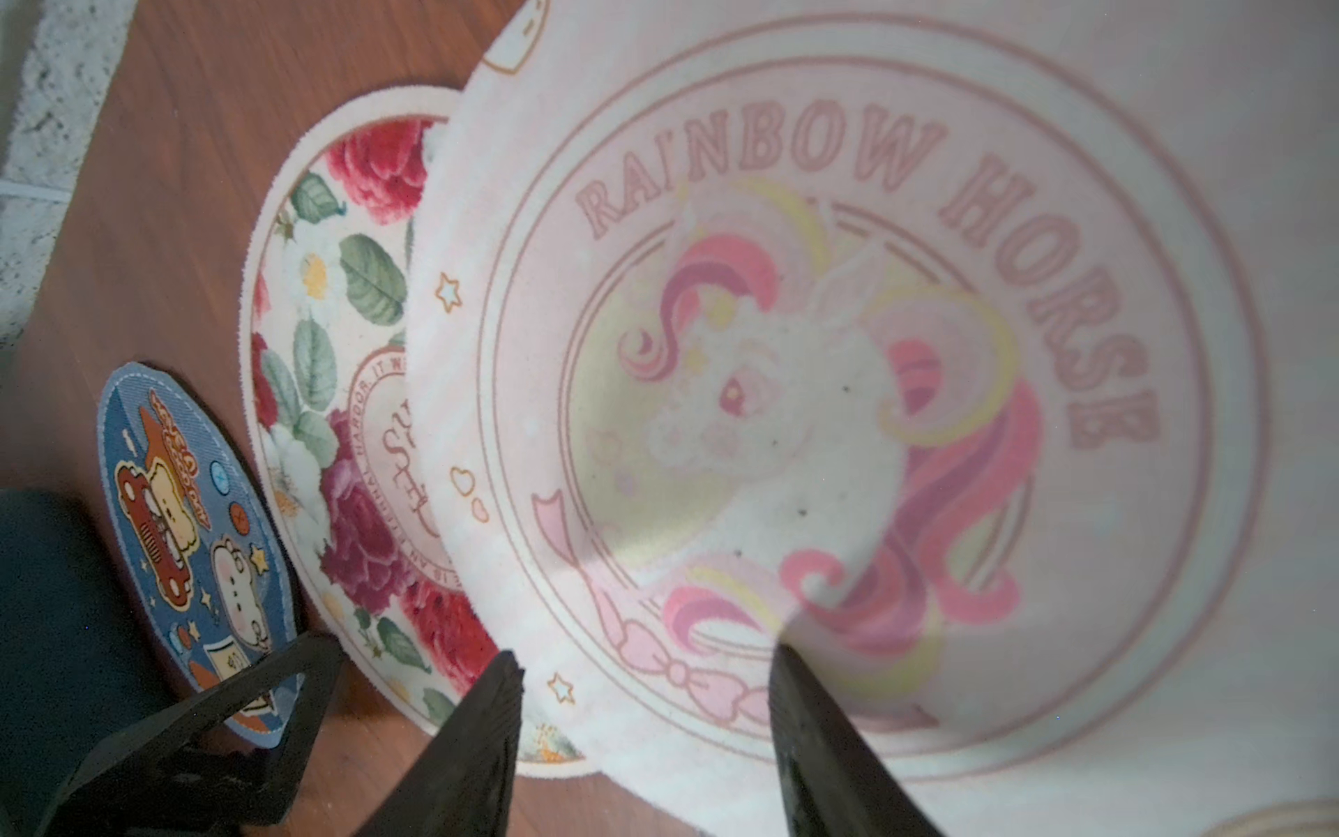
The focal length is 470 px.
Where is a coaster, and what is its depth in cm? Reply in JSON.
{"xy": [332, 425], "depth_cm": 14.8}
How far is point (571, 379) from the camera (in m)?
0.10
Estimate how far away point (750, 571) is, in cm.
9.4
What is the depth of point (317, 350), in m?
0.14
